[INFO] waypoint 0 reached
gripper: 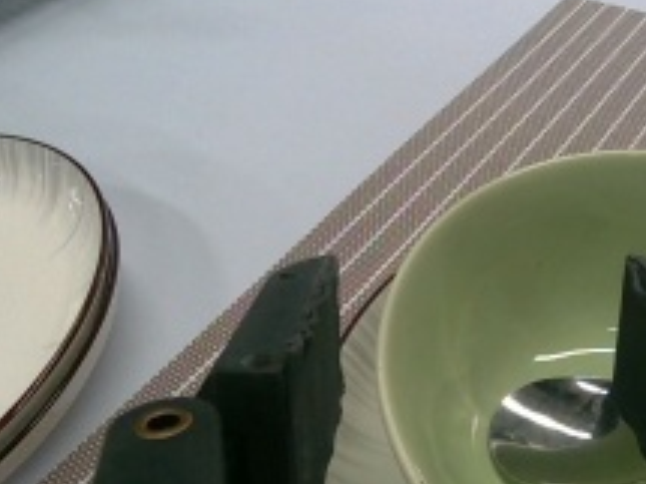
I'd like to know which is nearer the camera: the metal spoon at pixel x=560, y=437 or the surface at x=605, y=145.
It's the metal spoon at pixel x=560, y=437.
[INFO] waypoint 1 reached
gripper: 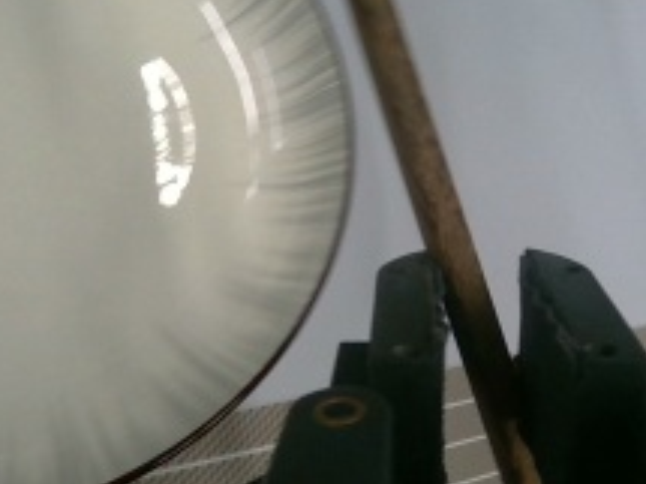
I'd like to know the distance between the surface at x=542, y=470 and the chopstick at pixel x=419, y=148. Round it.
It's about 5 cm.
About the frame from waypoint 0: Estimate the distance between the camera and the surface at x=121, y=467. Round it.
6 cm.
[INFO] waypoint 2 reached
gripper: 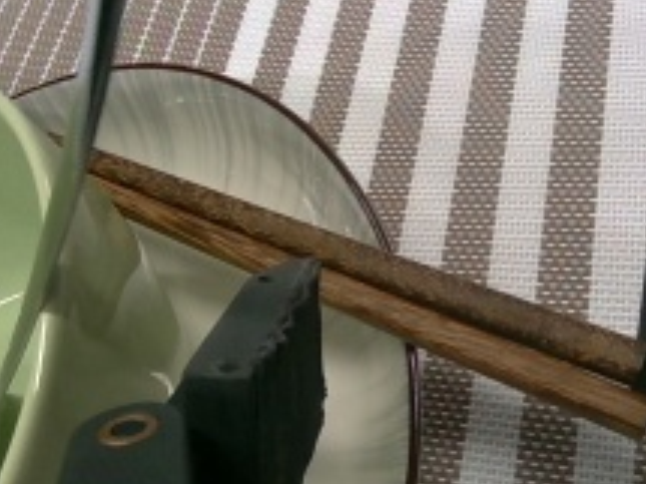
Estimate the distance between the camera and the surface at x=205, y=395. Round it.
It's roughly 7 cm from the lens.
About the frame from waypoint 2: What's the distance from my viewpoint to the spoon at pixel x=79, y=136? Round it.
That's 7 cm.
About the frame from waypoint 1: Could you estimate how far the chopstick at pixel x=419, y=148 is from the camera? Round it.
The camera is 10 cm from the chopstick at pixel x=419, y=148.
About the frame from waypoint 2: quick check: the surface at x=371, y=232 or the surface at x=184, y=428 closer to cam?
Looks like the surface at x=184, y=428.
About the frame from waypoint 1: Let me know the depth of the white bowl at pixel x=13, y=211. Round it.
I'd estimate 18 cm.
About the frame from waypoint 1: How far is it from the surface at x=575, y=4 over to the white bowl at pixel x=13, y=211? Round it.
Straight line: 23 cm.
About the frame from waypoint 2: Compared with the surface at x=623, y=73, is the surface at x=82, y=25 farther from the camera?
Yes
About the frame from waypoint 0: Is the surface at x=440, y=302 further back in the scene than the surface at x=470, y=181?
No
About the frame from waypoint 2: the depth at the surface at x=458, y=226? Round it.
That's 15 cm.
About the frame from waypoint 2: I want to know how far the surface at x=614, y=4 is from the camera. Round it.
It's roughly 16 cm from the lens.
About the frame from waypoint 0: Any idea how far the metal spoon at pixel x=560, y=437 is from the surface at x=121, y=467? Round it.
Straight line: 13 cm.
